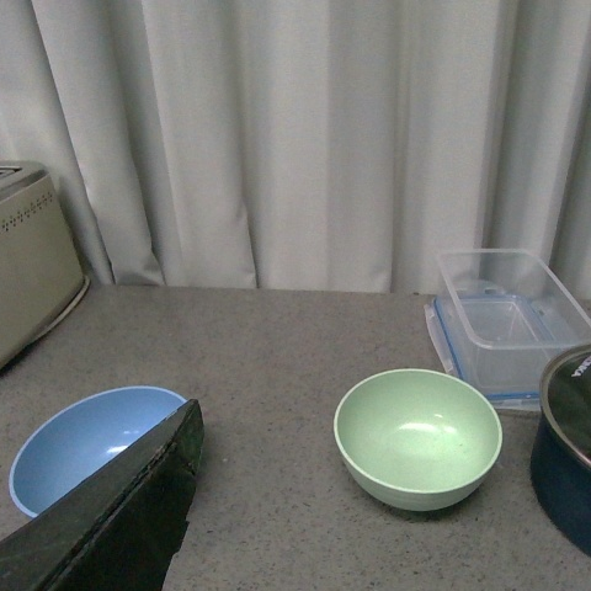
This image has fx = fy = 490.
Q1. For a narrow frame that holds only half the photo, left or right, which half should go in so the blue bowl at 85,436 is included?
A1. left

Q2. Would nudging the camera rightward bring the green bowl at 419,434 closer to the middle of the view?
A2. yes

